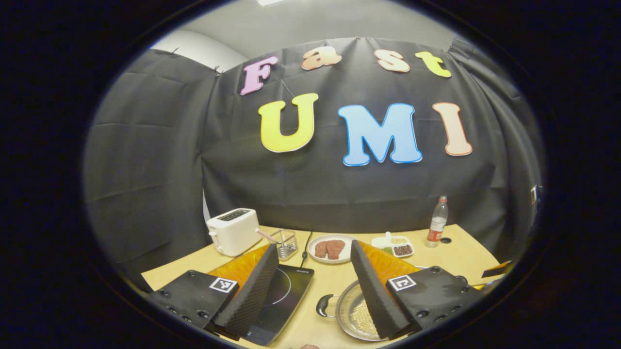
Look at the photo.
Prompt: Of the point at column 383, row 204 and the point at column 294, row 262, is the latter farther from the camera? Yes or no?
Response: no

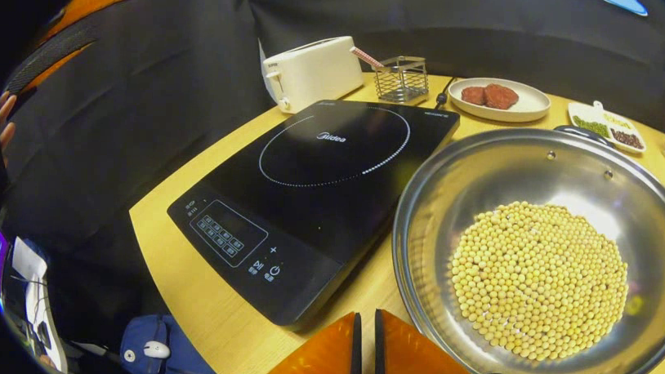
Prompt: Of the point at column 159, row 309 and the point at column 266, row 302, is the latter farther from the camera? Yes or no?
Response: no

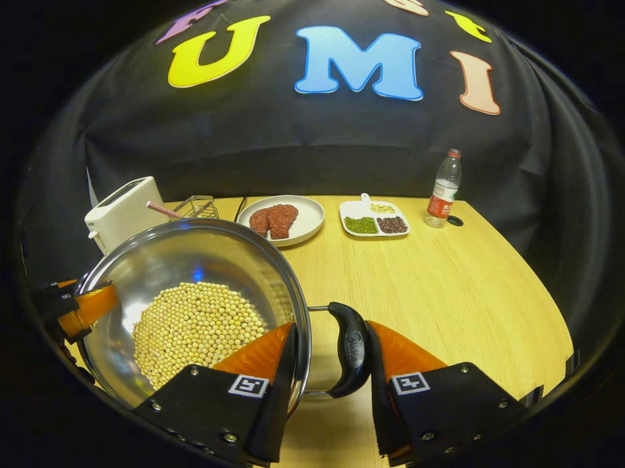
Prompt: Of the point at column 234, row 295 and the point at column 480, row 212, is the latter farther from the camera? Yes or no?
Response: yes

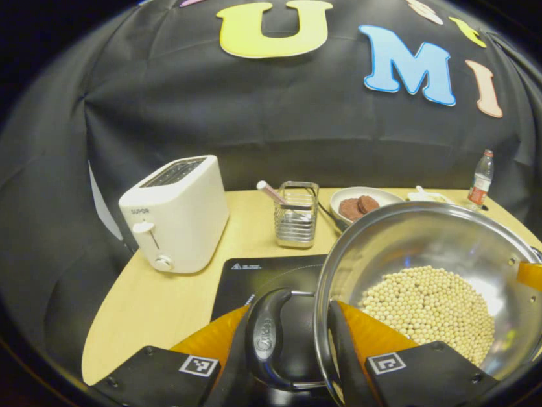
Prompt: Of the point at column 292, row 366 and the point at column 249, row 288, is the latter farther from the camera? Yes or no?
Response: yes

